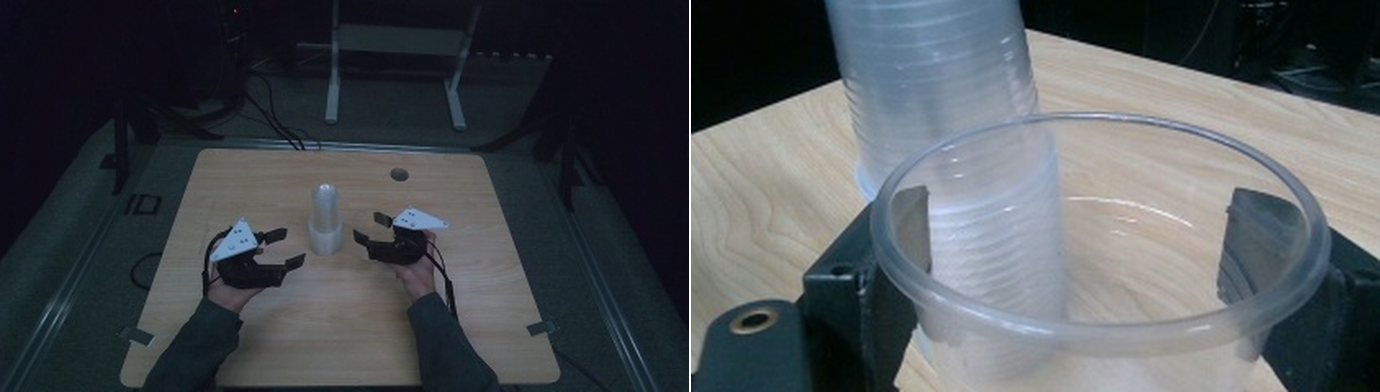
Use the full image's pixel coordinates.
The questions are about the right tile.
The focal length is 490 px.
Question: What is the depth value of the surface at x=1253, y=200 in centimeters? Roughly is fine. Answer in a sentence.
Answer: The camera is 8 cm from the surface at x=1253, y=200.

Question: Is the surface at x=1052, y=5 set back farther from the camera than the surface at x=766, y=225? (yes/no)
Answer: Yes

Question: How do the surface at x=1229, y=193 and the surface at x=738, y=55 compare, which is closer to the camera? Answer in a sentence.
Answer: The surface at x=1229, y=193 is closest.

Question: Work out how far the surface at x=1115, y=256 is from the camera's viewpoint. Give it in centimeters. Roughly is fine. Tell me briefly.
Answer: 10 cm.

